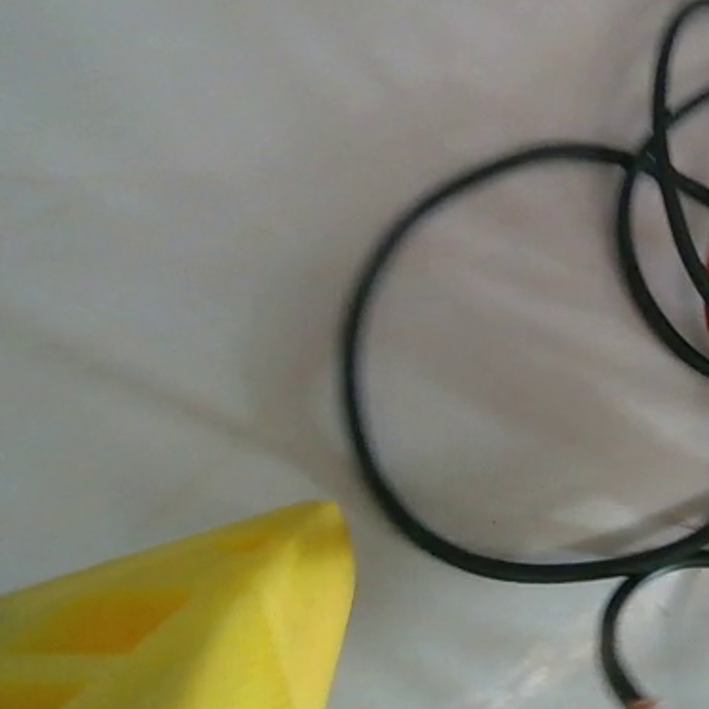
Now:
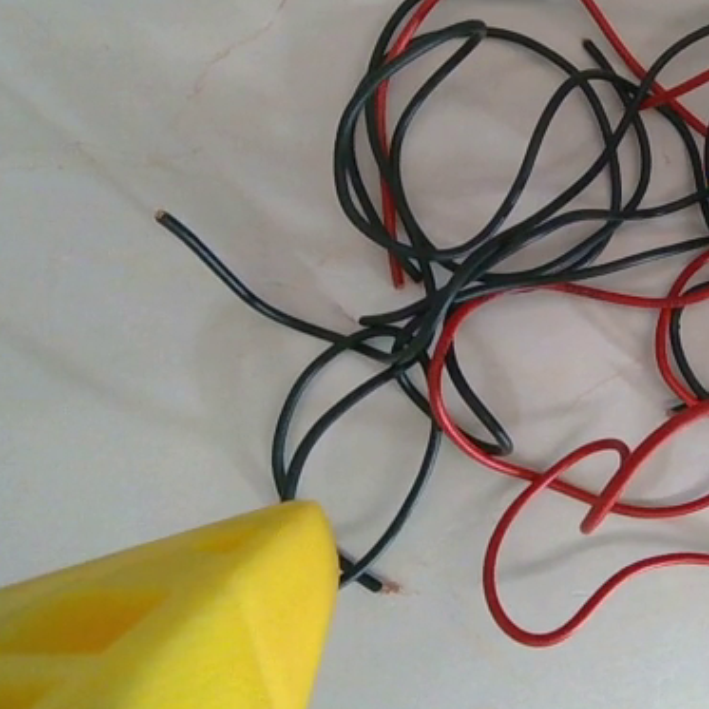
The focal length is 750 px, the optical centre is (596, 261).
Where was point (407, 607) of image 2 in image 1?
out of view
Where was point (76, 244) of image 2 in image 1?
out of view
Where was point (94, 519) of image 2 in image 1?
out of view
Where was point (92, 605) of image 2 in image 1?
on the gripper
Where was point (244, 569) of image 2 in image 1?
on the gripper
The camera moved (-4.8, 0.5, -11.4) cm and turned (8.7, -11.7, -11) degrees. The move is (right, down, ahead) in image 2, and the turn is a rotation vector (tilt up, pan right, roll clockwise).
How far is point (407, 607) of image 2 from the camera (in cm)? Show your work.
In image 1: out of view, so can't triangulate
Depth by eye ≈ 21.0 cm
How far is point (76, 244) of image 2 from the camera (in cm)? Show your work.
In image 1: out of view, so can't triangulate
Depth by eye ≈ 21.1 cm
